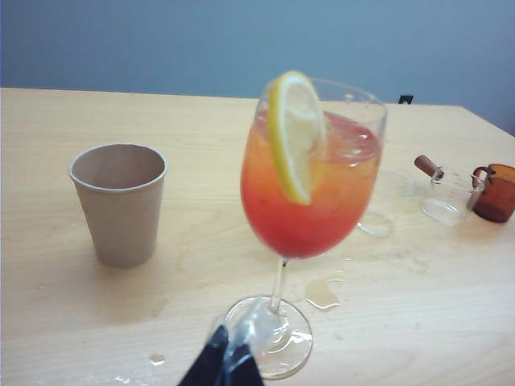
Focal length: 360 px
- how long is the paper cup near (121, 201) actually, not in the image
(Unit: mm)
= 109
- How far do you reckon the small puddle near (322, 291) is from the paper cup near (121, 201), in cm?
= 19.6
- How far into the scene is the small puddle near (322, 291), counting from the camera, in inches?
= 13.5
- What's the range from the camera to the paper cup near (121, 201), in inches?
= 11.1
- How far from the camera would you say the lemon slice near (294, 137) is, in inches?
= 6.4
